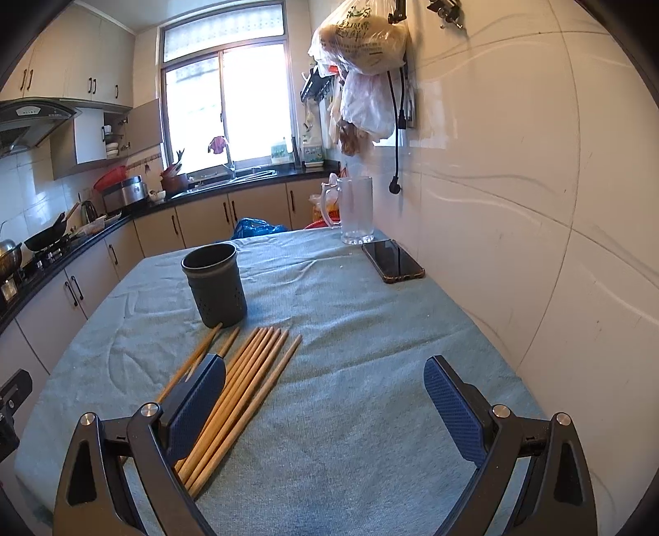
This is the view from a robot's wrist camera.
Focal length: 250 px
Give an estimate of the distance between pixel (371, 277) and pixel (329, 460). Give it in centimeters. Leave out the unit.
31.8

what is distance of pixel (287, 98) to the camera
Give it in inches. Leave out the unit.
65.9

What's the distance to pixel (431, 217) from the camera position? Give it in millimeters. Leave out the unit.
600

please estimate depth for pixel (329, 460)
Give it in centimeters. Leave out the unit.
17.6

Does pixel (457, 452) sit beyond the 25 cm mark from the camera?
No.

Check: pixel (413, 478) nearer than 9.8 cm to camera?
No.

